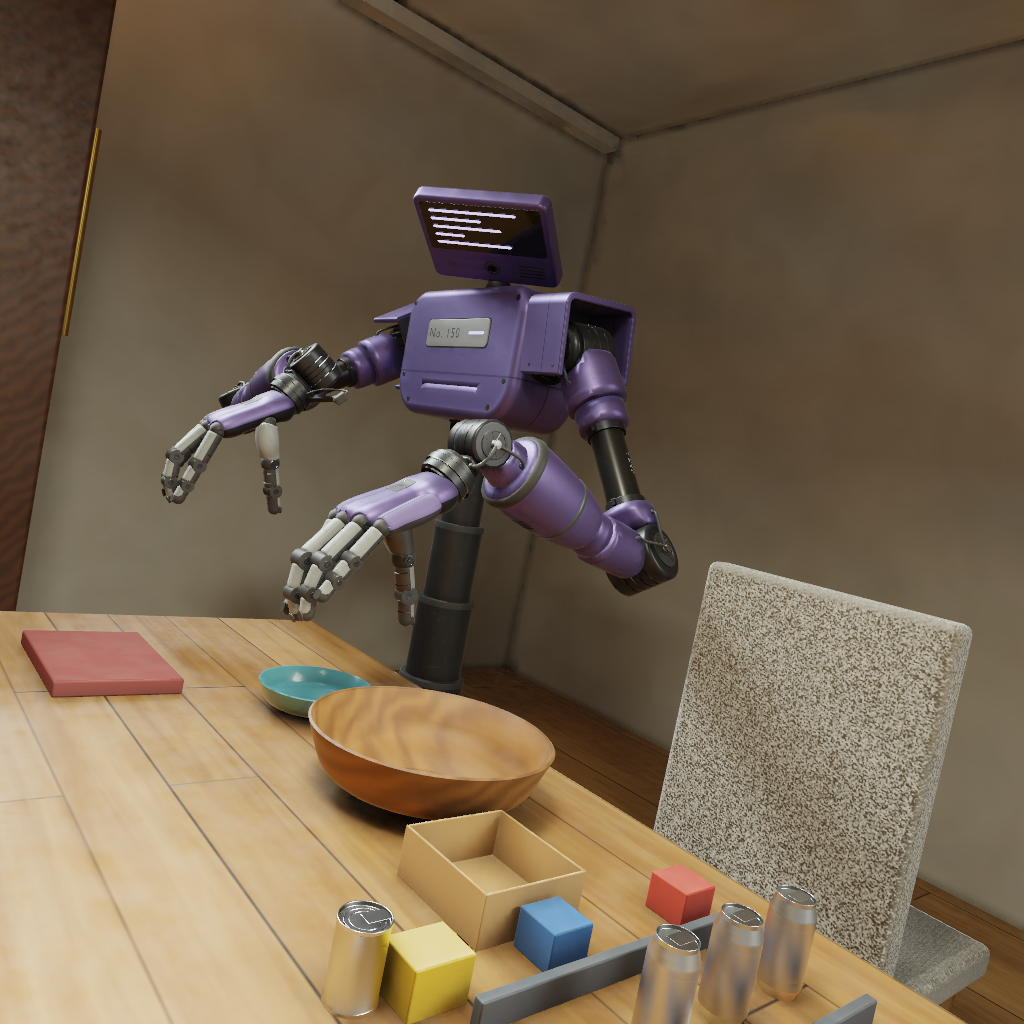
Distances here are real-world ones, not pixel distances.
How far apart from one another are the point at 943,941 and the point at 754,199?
3.292m

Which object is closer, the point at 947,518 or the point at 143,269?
the point at 947,518

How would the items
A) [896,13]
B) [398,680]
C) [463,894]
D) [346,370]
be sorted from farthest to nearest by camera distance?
[896,13] → [346,370] → [398,680] → [463,894]

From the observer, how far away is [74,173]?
6.891 ft

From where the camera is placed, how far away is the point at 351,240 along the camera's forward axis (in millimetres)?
3772

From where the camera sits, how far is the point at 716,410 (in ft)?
12.749

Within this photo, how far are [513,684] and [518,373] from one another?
294.7cm

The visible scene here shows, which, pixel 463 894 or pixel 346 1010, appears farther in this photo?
pixel 463 894

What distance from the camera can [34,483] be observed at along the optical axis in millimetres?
2163

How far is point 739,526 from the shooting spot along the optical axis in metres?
3.716

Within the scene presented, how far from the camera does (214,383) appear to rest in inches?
137.48

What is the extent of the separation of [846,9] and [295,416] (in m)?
2.759

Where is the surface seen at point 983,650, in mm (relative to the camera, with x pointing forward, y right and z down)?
(2894, 1672, 491)

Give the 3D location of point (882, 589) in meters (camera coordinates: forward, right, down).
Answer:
(3.190, 1.448, 0.303)

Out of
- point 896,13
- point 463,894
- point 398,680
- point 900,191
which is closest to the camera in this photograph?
point 463,894

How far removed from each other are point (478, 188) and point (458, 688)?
115.48 inches

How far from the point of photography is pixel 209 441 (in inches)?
62.34

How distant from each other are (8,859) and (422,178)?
12.268 feet

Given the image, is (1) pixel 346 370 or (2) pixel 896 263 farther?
(2) pixel 896 263

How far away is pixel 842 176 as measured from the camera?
11.562 ft

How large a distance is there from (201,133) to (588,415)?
2.502m

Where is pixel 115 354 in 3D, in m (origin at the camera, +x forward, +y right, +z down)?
(3.232, -1.571, -0.624)

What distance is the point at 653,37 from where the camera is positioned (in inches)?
137.88
